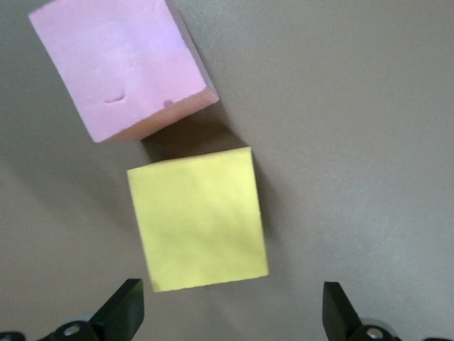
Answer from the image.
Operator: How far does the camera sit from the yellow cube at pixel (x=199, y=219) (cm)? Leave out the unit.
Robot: 14.2
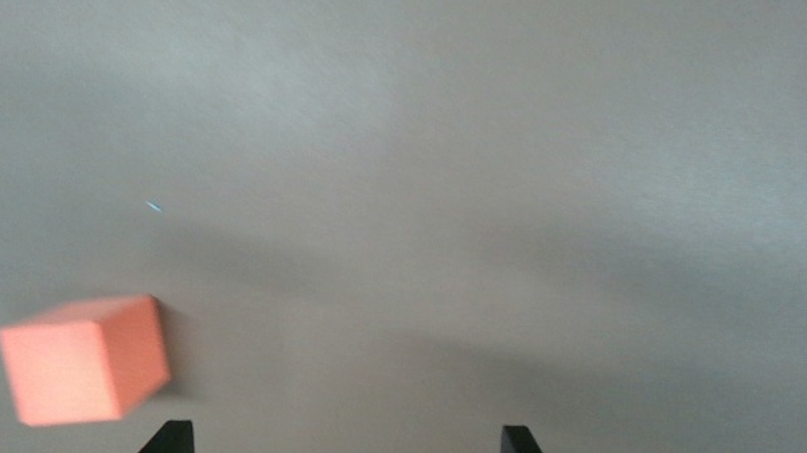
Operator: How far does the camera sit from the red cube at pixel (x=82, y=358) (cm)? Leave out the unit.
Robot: 27.2
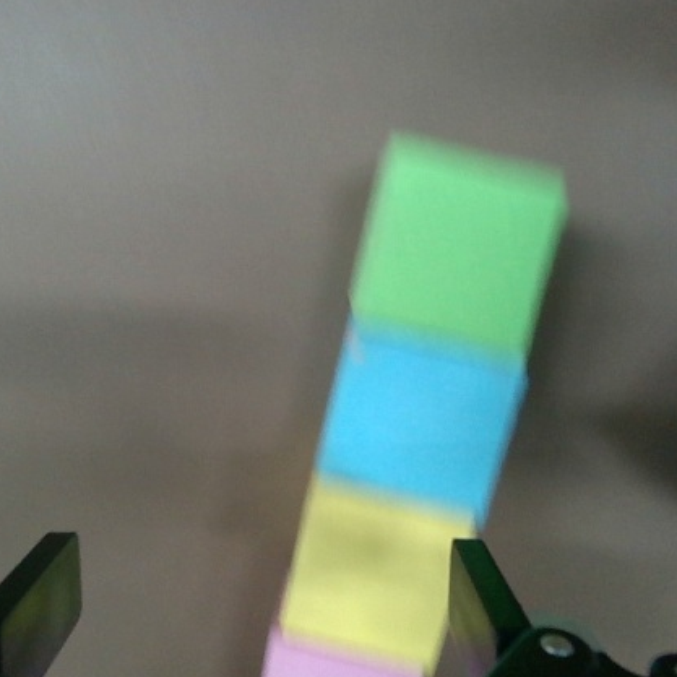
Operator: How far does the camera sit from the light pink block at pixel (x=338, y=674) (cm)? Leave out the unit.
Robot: 24.2
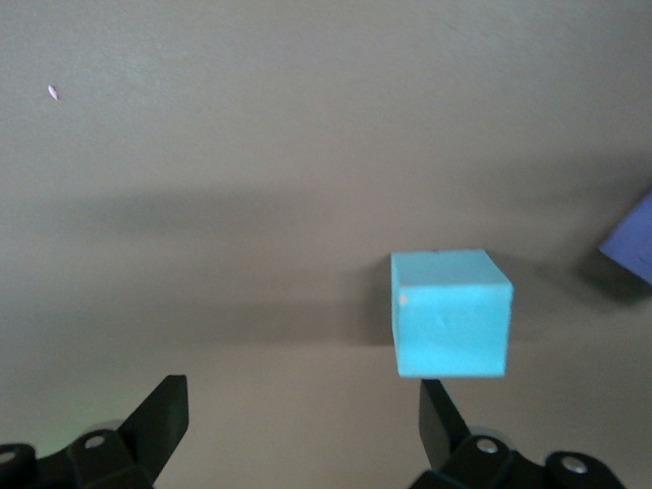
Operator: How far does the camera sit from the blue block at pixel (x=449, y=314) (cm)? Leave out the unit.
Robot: 21.7
